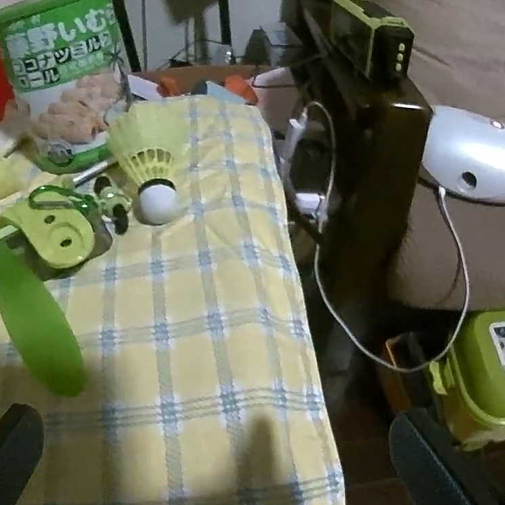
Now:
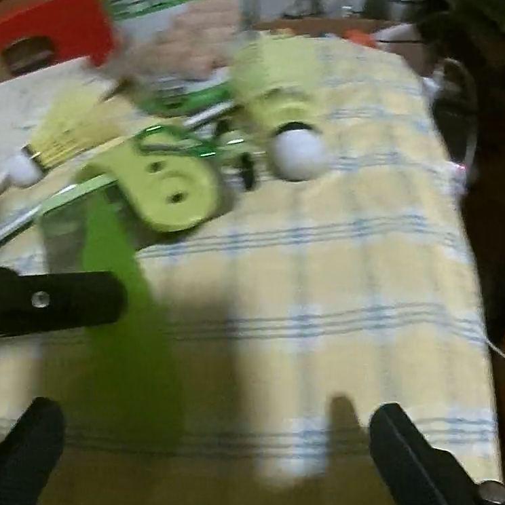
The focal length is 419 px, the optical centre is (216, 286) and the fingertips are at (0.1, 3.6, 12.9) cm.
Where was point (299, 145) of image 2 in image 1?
[158, 197]
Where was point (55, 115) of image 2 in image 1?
out of view
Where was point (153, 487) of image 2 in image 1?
[58, 453]
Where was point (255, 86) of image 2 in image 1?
[128, 147]
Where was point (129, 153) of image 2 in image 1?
[28, 208]
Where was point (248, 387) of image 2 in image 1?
[121, 377]
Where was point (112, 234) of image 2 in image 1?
[16, 272]
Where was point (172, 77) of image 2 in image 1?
[61, 140]
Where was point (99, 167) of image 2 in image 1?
[7, 220]
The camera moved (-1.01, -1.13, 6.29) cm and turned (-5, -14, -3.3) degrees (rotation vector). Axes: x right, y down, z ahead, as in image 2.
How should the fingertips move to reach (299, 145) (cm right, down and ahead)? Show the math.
Same point in image 1: (158, 197)
Lens distortion: too large to triangulate
Depth ≈ 19.6 cm
Right of the camera ≈ 4.1 cm
Down from the camera ≈ -7.0 cm
Offset = (right, down, depth) − fingertips = (4.1, -7.0, 19.6) − (0.1, 3.6, 12.9) = (4.0, -10.6, 6.7) cm
Between the fingers? no
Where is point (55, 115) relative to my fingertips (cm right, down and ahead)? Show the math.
Same point in image 1: out of view, so can't triangulate
Depth ≈ 25.6 cm
Right of the camera ≈ -11.1 cm
Down from the camera ≈ -11.8 cm
Offset = (right, down, depth) − fingertips = (-11.1, -11.8, 25.6) − (0.1, 3.6, 12.9) = (-11.2, -15.4, 12.7) cm
Between the fingers? no
